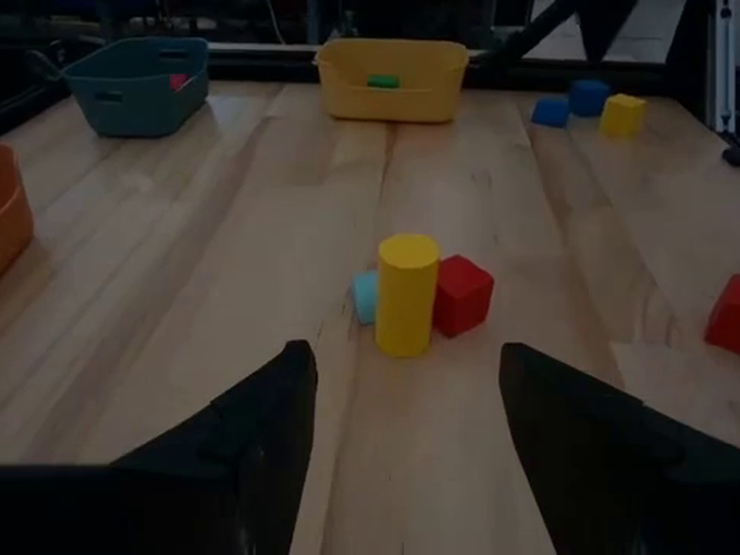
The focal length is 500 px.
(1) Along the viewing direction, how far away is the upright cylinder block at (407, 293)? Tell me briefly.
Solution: It's about 23.4cm away.
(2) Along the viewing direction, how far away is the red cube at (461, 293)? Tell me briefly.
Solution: It's about 25.6cm away.
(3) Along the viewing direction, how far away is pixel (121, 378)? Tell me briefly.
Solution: It's about 24.9cm away.
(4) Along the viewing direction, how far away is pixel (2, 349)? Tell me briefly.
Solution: It's about 26.4cm away.
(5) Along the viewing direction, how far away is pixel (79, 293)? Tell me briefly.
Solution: It's about 30.0cm away.
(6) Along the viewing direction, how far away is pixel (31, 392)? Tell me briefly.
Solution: It's about 24.2cm away.
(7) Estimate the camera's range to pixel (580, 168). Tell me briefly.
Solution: Roughly 43.8cm from the viewpoint.
